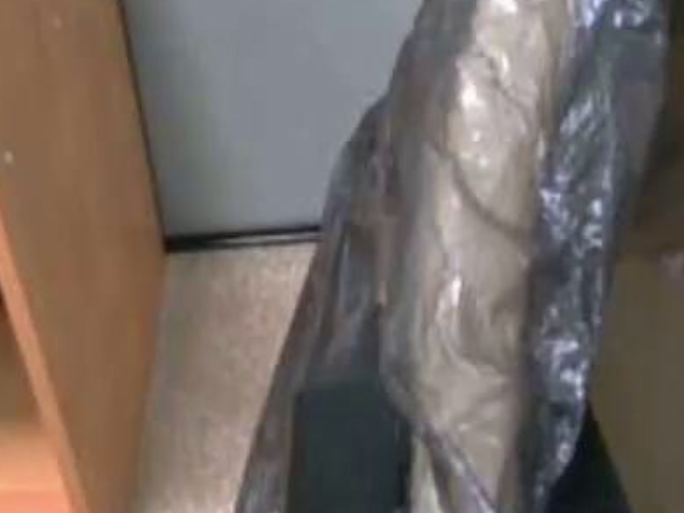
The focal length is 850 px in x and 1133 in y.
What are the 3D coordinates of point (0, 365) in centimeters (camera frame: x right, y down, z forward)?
(-28.9, 7.0, 72.7)

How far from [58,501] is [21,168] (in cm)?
21.5

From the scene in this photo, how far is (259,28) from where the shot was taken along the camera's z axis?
790 mm

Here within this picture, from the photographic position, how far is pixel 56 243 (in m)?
0.57

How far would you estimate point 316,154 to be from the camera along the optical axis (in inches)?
33.89

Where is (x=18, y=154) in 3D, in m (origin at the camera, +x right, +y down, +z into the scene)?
(-0.188, -0.044, 0.506)

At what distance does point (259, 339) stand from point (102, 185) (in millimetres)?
211

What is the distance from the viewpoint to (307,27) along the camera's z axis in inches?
31.15

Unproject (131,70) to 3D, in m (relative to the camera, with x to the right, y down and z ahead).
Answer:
(-0.194, -0.128, 0.807)

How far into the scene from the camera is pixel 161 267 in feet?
2.83

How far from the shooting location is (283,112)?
32.95 inches

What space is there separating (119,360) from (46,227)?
0.17 meters

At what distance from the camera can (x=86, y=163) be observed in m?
0.64

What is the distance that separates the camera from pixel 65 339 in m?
0.58

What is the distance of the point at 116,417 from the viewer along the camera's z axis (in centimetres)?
68.5

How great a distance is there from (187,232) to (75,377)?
1.068ft
